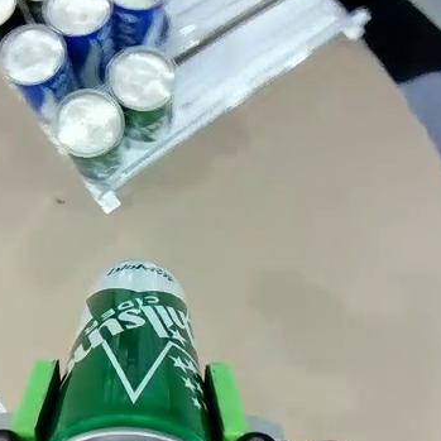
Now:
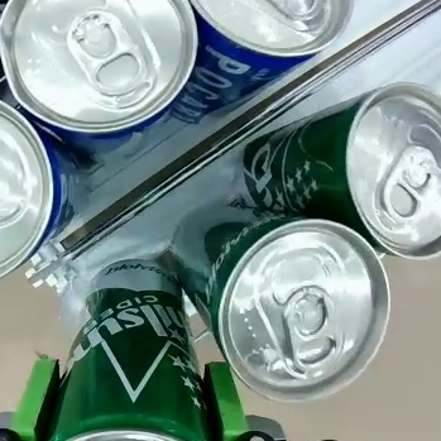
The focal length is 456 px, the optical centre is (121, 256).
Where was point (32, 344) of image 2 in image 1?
[48, 193]
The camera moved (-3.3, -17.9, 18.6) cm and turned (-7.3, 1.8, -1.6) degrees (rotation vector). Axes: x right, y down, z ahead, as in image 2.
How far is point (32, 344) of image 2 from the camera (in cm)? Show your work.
Same point in image 1: (48, 193)
Lens distortion: small
With the camera's turn undone = (48, 193) rotated by (7.3, -1.8, 1.6) degrees = (34, 130)
Parallax in y = 130 - 344 = -214 px
Pixels from centre = 130 - 256 = -126 px
Depth = (focal length * move down - pixels from centre * move ahead) / parallax = (456 * (-17.9) - (-126) * 18.6) / (-214) = (-8162.4 - (-2343.6)) / (-214) = -5818.8 / (-214) = 27.2 cm
